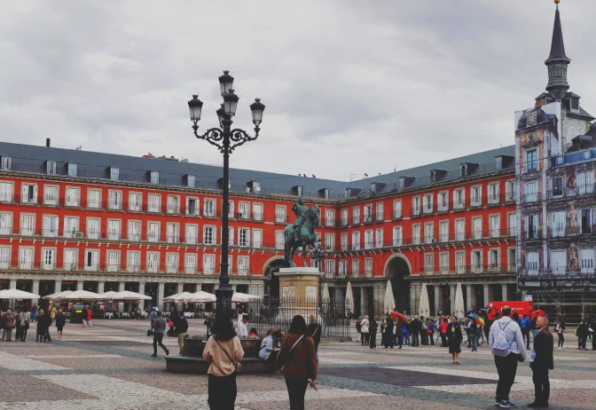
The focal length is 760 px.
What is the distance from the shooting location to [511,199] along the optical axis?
201 feet

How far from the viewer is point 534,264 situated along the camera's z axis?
56.9m

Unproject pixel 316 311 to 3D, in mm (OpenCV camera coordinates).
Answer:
(730, 4261, 30615)

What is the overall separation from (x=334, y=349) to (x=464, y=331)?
729 inches

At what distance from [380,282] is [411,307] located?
226 inches

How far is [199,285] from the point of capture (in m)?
73.6

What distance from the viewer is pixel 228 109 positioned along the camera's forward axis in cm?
1801

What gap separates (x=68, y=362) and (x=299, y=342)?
11.3 meters

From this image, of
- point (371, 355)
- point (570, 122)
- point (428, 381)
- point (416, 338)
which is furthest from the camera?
point (570, 122)

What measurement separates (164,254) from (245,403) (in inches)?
2419

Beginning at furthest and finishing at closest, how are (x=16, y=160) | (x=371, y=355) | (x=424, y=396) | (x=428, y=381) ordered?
(x=16, y=160) > (x=371, y=355) > (x=428, y=381) > (x=424, y=396)

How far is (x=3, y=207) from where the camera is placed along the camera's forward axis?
65.5 metres

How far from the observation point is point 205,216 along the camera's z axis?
244ft

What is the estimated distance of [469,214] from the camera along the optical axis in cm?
6522

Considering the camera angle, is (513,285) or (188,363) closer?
(188,363)

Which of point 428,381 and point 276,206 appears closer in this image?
point 428,381

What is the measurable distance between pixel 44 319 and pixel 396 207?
4925cm

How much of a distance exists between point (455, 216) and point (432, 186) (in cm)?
371

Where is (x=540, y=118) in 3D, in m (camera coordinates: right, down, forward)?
(17.97, -6.40, 56.66)

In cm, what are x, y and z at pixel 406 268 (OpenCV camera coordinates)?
(1039, 607, 7296)

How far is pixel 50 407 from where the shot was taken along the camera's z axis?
10.7 meters

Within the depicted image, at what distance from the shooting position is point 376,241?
74944 millimetres
